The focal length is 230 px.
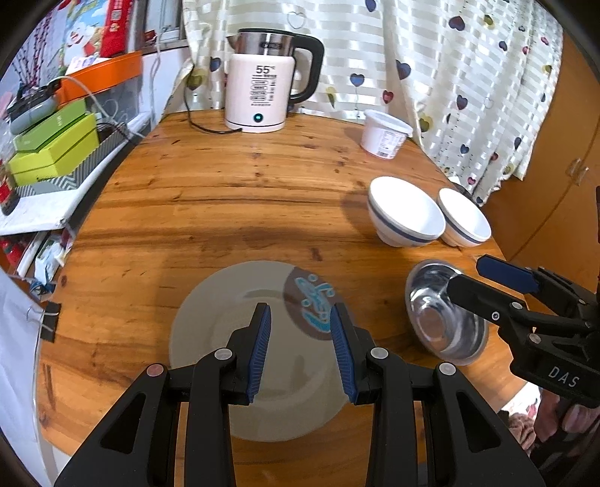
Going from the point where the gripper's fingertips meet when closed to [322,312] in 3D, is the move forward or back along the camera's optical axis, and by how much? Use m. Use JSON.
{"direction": "forward", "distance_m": 0.057}

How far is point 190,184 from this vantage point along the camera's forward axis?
30.5 centimetres

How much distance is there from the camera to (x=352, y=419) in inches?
6.17

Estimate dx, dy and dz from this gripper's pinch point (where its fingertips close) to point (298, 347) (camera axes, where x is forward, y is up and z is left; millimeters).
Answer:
(43, -42, 0)

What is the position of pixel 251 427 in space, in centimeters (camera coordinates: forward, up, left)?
(12.4, -12.2, 3.3)

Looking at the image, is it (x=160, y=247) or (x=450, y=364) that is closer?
(x=450, y=364)

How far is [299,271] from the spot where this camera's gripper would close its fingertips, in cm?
7.4

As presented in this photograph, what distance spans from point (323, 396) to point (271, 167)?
13.12 inches

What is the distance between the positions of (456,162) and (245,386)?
1.131 m

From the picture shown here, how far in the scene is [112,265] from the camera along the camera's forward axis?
203 mm

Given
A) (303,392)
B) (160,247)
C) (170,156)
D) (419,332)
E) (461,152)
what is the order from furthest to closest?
(461,152) → (170,156) → (160,247) → (419,332) → (303,392)

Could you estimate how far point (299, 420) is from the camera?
0.131 meters

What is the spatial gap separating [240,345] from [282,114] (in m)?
0.496

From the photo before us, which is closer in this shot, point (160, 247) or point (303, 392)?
point (303, 392)

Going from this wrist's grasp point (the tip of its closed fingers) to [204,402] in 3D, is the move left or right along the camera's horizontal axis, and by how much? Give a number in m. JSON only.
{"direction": "left", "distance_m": 0.028}

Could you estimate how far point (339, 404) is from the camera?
141 millimetres

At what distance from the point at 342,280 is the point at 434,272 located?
0.366 ft

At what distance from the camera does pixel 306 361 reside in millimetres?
168

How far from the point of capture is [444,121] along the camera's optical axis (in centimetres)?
57.5

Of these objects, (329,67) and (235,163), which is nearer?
(235,163)

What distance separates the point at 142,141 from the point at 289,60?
357 millimetres

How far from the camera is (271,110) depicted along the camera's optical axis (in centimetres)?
41.4

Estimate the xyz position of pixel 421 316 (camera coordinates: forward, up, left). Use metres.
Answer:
(0.231, -0.075, -0.141)

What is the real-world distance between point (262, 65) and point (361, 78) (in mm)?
363

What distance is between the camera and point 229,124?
0.438m

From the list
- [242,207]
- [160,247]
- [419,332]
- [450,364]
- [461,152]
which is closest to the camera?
[450,364]

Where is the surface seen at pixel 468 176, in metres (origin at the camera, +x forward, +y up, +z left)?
(0.807, 0.345, -0.782)
